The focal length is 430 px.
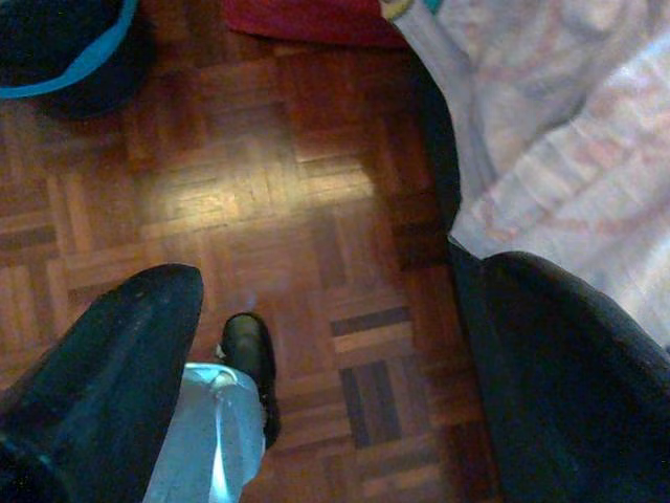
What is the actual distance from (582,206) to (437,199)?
1.271 feet

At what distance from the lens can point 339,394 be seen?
0.648 meters

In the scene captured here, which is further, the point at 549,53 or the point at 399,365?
the point at 399,365

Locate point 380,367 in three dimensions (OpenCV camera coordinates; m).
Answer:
(0.071, 0.182, 0.650)

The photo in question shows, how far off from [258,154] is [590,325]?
60.9 cm

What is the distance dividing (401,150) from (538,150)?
376 millimetres

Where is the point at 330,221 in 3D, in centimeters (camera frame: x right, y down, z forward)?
(-0.6, -4.1, 64.2)

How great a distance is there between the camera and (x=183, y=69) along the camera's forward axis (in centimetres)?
62.9

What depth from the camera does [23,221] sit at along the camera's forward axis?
2.047ft

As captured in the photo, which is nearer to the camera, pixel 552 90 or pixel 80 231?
pixel 552 90

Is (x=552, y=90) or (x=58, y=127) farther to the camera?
(x=58, y=127)

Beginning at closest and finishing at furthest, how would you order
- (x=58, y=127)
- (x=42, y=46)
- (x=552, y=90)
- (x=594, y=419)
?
(x=594, y=419) < (x=552, y=90) < (x=42, y=46) < (x=58, y=127)

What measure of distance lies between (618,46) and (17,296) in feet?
2.494

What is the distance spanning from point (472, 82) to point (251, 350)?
1.406ft

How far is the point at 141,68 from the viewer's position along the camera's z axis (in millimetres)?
619

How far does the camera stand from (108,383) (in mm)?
60

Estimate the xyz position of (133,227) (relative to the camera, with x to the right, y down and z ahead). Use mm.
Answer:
(-300, -31, 630)

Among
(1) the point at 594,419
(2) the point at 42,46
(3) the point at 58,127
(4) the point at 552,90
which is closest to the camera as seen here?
(1) the point at 594,419

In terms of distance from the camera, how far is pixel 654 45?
22.3cm

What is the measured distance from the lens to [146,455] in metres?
0.074

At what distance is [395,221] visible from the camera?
0.645 meters

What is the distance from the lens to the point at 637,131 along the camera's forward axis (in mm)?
234

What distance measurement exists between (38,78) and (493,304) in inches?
23.33
